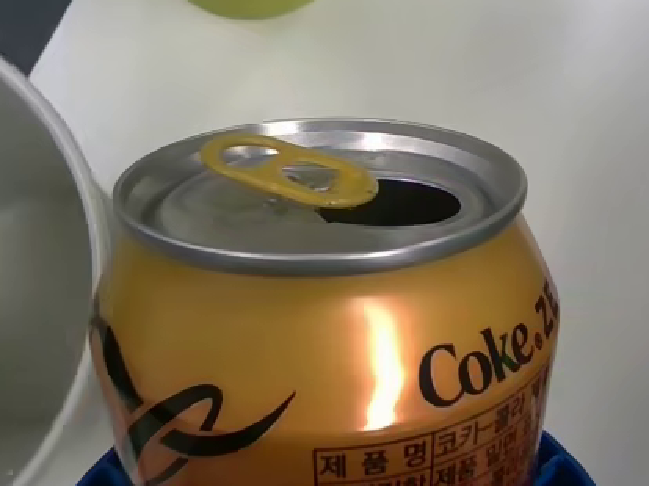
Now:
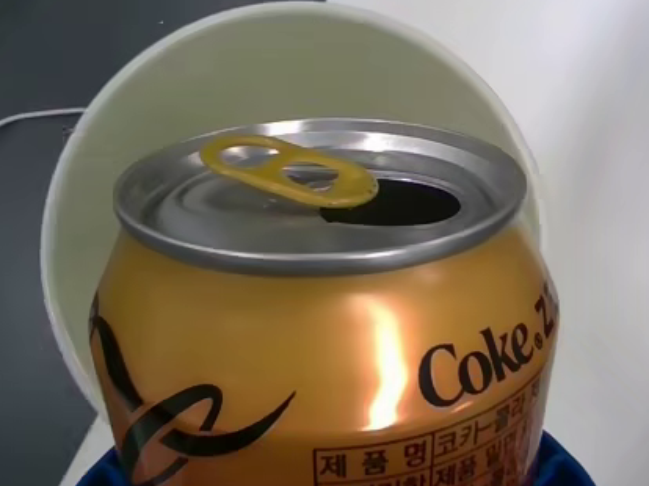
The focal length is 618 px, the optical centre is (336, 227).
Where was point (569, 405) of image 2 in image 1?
[509, 43]
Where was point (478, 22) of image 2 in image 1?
out of view
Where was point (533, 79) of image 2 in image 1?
out of view
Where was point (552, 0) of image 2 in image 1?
out of view
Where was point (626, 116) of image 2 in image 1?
out of view
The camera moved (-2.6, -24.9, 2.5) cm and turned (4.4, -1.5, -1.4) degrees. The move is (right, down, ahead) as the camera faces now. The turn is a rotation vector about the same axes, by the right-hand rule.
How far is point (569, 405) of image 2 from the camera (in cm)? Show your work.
Same point in image 1: (509, 43)
Lens distortion: small
Corrected for the turn = (509, 43) rotated by (-4.4, 1.5, 1.4) degrees = (527, 97)
Parallax in y = 97 - 405 = -308 px
Pixels from centre = 97 - 227 = -130 px
Depth = (focal length · move down - pixels from centre · move ahead) / parallax = (618 · (-24.9) - (-130) · 2.5) / (-308) = (-15388.2 - (-325)) / (-308) = -15063.2 / (-308) = 48.9 cm
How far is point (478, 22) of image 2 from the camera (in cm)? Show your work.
Same point in image 1: out of view, so can't triangulate
Depth by eye ≈ 55.7 cm
